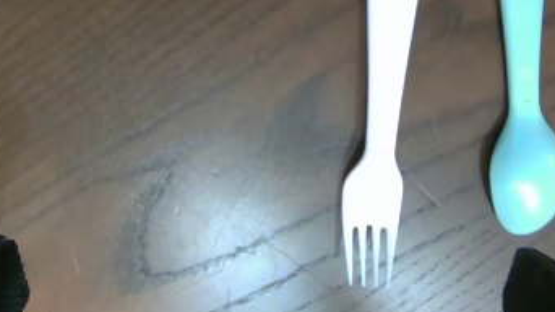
Report fingertip-to-spoon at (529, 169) range.

0.16 meters in a straight line.

Report fingertip-to-fork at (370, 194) range.

0.13 meters in a straight line.

